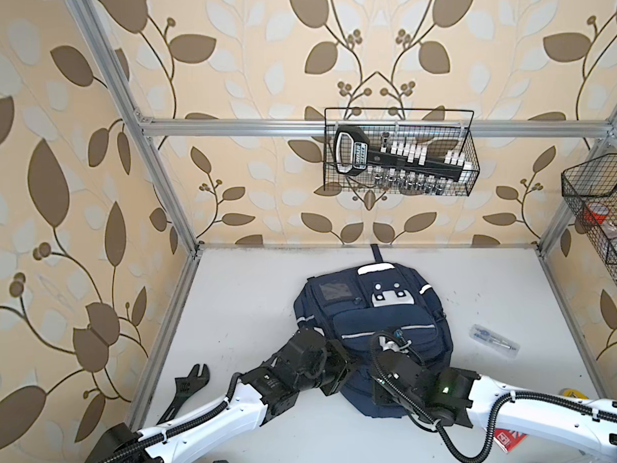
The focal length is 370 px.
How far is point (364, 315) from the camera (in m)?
0.938
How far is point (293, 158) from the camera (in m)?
1.018
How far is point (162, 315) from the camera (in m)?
1.108
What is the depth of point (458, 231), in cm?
122.0
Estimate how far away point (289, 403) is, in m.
0.624
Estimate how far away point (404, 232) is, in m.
1.228
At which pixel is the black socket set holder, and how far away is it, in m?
(353, 153), 0.876 m
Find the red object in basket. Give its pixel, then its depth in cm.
(597, 212), 81.6 cm
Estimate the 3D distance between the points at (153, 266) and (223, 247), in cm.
23.9
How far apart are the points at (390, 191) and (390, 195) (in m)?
0.012
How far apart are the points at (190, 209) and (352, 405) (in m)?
0.788
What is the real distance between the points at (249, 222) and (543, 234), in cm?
96.8
